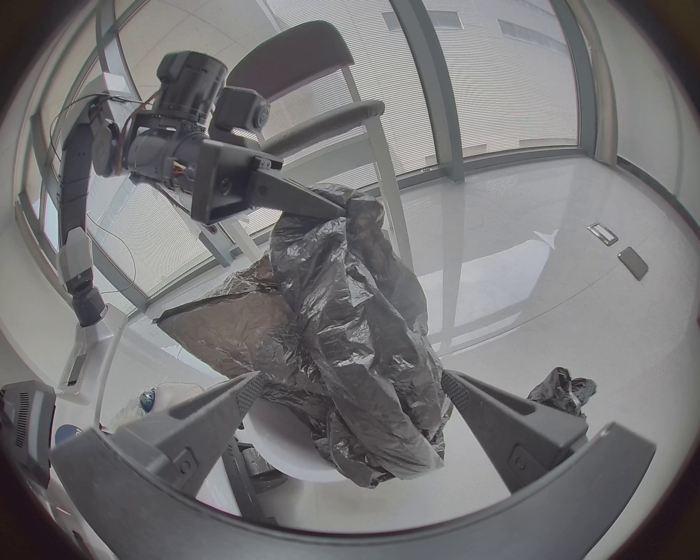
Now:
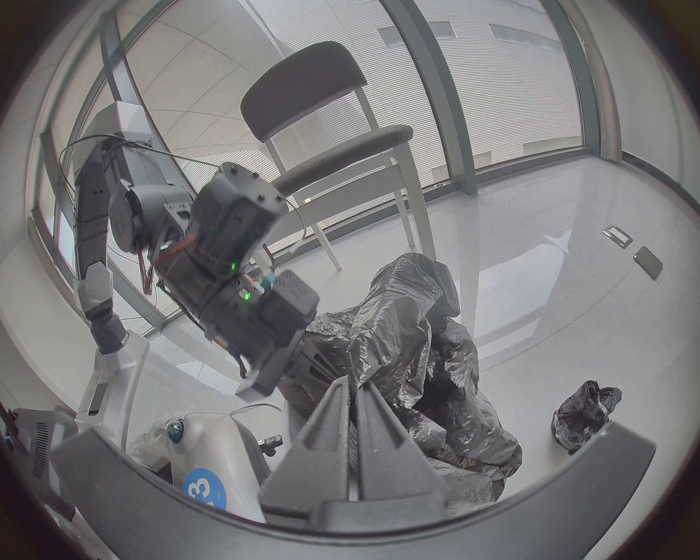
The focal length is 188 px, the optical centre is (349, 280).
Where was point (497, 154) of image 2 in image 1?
[492, 147]
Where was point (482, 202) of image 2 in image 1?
[469, 190]
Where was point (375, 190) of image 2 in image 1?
[346, 165]
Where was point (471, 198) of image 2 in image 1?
[457, 185]
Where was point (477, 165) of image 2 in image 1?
[466, 154]
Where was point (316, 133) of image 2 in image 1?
[304, 113]
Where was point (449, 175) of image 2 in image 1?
[437, 161]
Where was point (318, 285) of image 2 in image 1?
hidden
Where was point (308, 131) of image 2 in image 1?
[297, 111]
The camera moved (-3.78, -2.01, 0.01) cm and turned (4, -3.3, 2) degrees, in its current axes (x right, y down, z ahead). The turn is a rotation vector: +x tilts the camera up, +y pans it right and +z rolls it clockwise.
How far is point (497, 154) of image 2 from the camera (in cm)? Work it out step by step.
In image 1: (492, 147)
Lens distortion: too large to triangulate
Estimated depth ≈ 84.7 cm
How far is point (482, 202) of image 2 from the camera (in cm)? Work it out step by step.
In image 1: (469, 190)
Lens distortion: too large to triangulate
Estimated depth ≈ 77.5 cm
